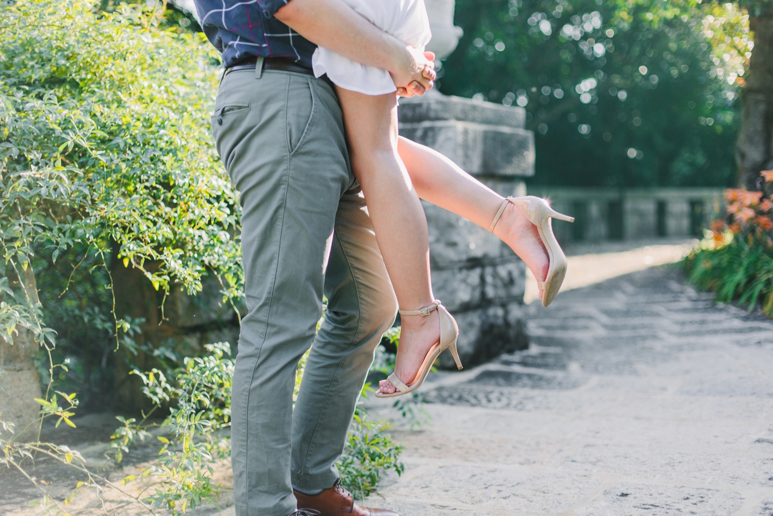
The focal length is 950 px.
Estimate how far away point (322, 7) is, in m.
1.828
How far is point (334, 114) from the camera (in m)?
1.913
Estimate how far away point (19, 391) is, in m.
2.443
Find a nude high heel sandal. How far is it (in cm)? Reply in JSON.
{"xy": [547, 237], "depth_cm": 214.1}
